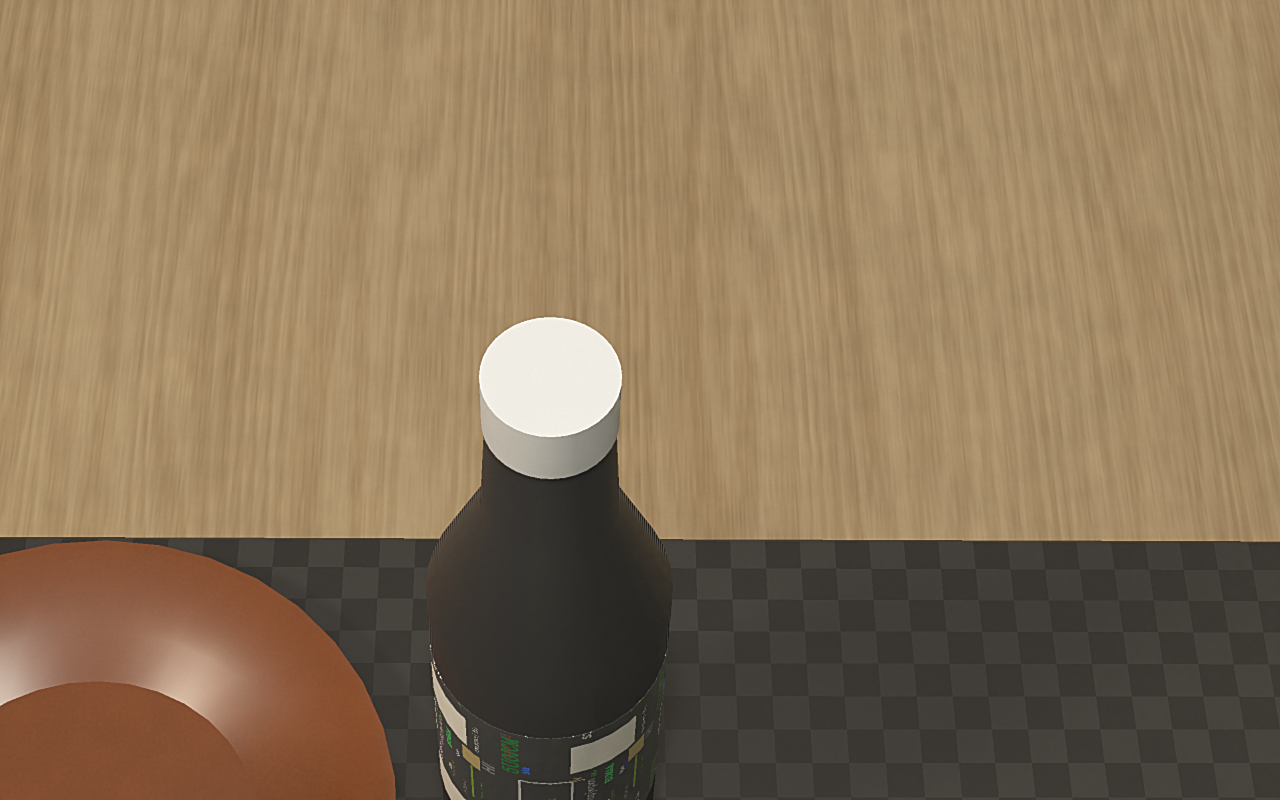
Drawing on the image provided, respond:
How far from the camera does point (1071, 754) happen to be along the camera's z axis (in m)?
0.718

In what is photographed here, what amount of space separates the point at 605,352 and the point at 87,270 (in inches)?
56.42

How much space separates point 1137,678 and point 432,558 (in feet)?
0.828

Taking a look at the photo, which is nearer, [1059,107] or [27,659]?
[27,659]

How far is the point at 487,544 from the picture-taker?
0.550 meters

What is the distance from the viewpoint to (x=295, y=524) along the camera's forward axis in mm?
1763

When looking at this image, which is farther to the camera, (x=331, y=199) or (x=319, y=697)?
(x=331, y=199)

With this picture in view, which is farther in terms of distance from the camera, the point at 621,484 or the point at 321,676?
the point at 621,484

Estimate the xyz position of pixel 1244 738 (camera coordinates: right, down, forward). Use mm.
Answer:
(181, 101, 722)

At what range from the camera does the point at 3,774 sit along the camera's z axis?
2.292 ft

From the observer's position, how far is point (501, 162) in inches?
76.73

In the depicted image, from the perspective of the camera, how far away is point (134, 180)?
1.927 meters

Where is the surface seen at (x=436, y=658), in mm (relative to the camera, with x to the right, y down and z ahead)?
(-50, 63, 593)

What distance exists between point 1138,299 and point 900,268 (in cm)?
18.8

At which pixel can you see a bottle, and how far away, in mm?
[549, 588], 549 mm

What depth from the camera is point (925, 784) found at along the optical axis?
0.711 m

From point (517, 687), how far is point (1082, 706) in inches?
8.93

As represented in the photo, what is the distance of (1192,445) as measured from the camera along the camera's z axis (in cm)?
182.6
